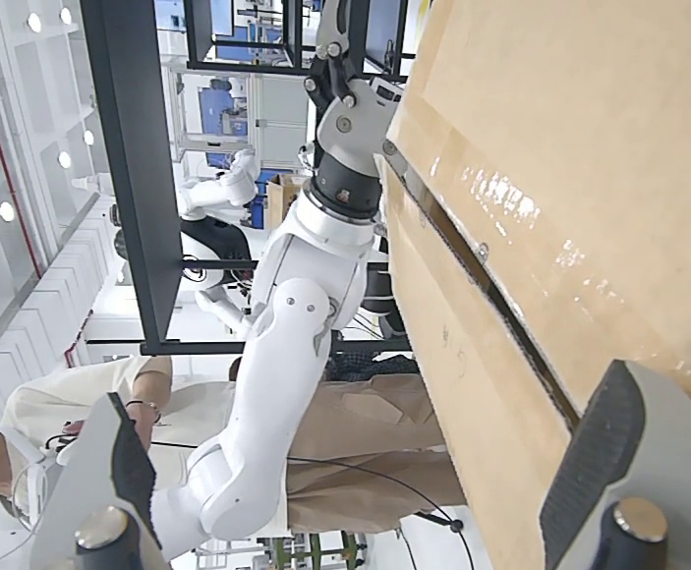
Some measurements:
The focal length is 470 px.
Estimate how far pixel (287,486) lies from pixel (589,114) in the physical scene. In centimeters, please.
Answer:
84.0 centimetres.
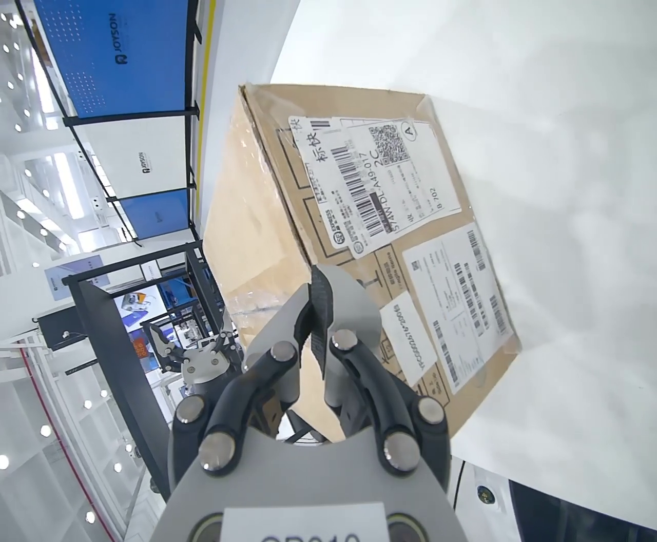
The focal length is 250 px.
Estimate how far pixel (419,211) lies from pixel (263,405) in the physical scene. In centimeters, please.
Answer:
16.2 centimetres.
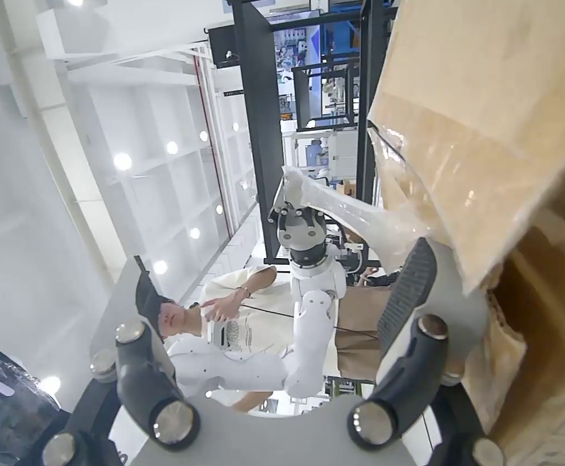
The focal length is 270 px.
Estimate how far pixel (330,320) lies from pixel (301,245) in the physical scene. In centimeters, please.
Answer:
19.2 centimetres.
